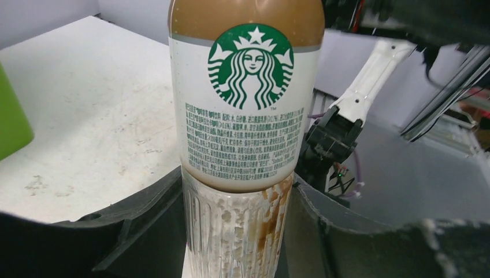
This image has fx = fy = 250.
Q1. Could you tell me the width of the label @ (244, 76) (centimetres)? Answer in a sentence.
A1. To fit around the label @ (244, 76), the fingers should spread 4.4 centimetres.

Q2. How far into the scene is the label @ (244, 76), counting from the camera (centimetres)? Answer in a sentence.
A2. Relative to the camera, the label @ (244, 76) sits at a depth of 6.7 centimetres.

